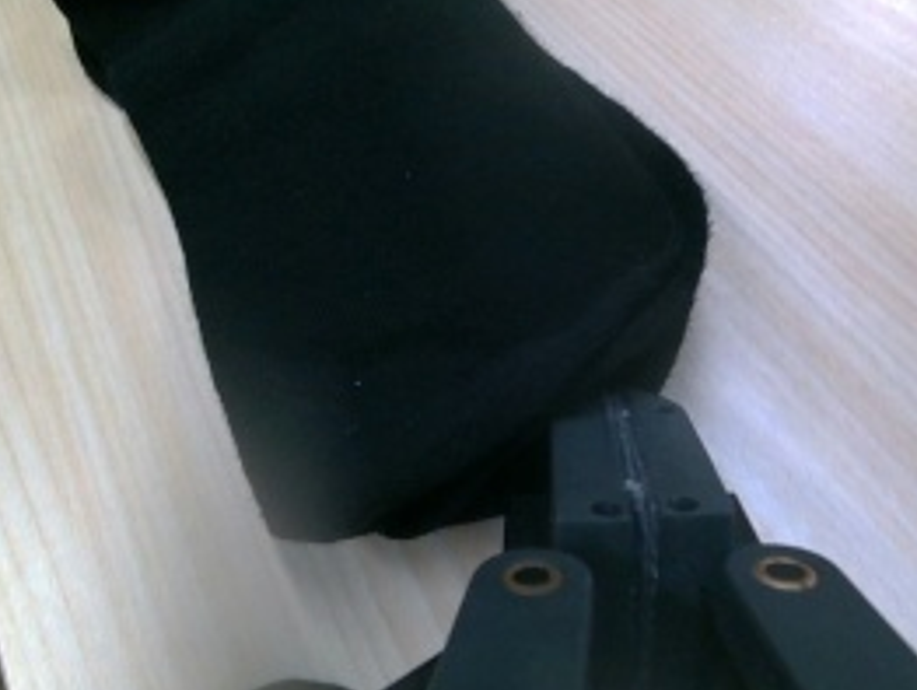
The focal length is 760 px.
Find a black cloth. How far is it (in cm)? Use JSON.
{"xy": [439, 218], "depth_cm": 12.6}
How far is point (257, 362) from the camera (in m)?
0.122
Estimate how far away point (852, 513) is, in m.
0.111
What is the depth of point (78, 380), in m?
0.140
